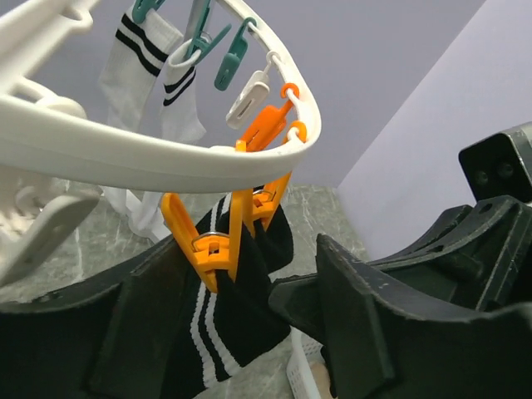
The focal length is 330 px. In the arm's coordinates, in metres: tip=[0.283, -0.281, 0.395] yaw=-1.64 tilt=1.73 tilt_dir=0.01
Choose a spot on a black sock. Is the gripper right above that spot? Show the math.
Black sock: at (231, 327)
Where the gripper would land: (251, 240)
Error right in the image ≈ 0.009 m (measured parallel to the ground, though from here the point appears left of the landing spot)
Error up in the image ≈ -0.022 m
Image right, in the arm's axes = (cos(yaw), sin(yaw)) = (cos(-1.64), sin(-1.64)) = (-0.069, -0.998)
Image up, in the arm's axes = (-sin(yaw), cos(yaw)) = (0.998, -0.069)
Move = error right × image right + error up × image up = 0.009 × (-0.069, -0.998) + (-0.022) × (0.998, -0.069) = (-0.023, -0.007) m
Goal = tip + move = (0.283, -0.281) + (-0.023, -0.007) = (0.260, -0.288) m
Distance to move = √((-0.023)² + (-0.007)²) = 0.024 m
Lined up (within 0.02 m)? 0.024 ≥ 0.02, so no
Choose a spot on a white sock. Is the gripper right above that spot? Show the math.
White sock: at (181, 126)
Where the gripper would land: (251, 240)
Error right in the image ≈ -0.053 m
Error up in the image ≈ 0.246 m
Image right, in the arm's axes = (cos(yaw), sin(yaw)) = (cos(-1.64), sin(-1.64)) = (-0.069, -0.998)
Image up, in the arm's axes = (-sin(yaw), cos(yaw)) = (0.998, -0.069)
Move = error right × image right + error up × image up = -0.053 × (-0.069, -0.998) + 0.246 × (0.998, -0.069) = (0.249, 0.036) m
Goal = tip + move = (0.283, -0.281) + (0.249, 0.036) = (0.532, -0.245) m
Distance to move = √(0.249² + 0.036²) = 0.252 m
Lined up (within 0.02 m)? 0.252 ≥ 0.02, so no
